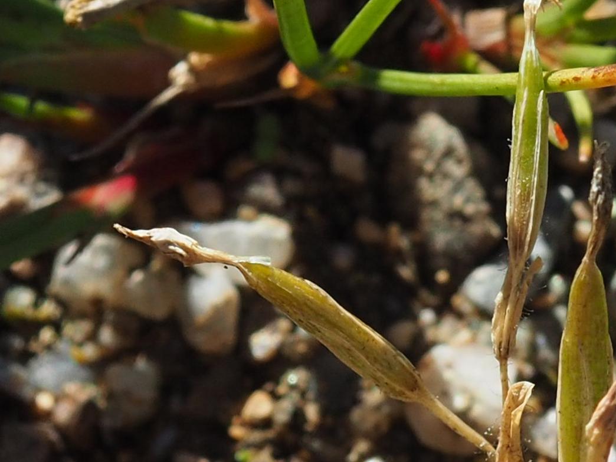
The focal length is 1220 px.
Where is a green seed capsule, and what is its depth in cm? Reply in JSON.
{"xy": [320, 324], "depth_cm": 5.1}
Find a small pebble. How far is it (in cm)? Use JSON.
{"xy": [243, 242], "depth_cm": 7.3}
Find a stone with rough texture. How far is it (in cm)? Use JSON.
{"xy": [442, 195], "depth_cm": 7.2}
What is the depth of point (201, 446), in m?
0.070
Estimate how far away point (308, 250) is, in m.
0.074
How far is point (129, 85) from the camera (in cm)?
7.4
